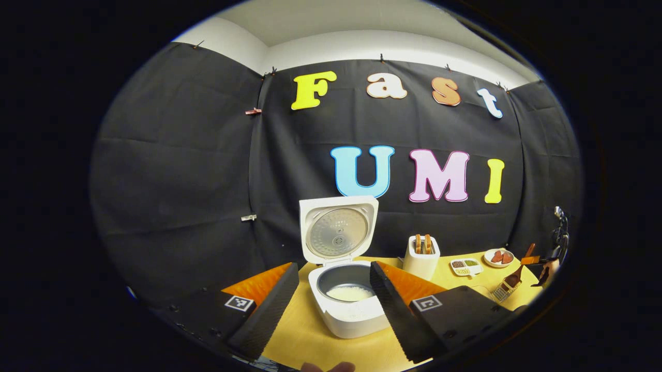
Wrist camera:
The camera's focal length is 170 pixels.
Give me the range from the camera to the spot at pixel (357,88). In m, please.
0.803 metres

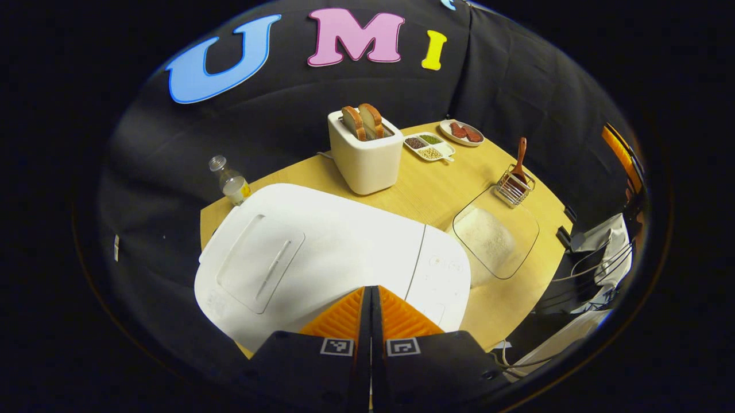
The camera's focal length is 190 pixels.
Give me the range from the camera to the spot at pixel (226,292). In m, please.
0.120 metres

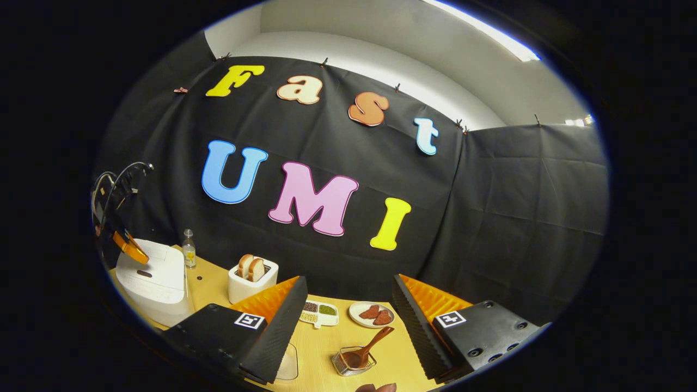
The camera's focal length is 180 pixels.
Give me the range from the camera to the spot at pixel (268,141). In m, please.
0.707 metres

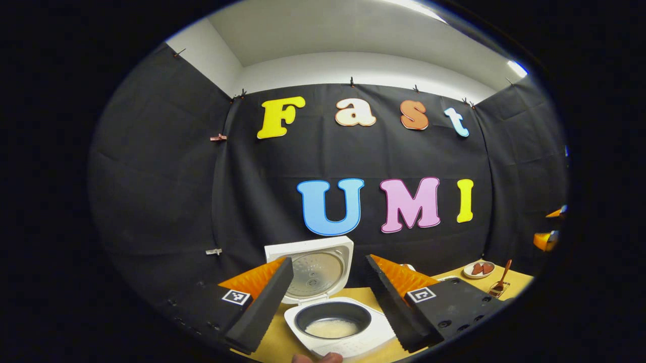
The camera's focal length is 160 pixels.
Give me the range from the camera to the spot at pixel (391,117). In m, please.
0.832 metres

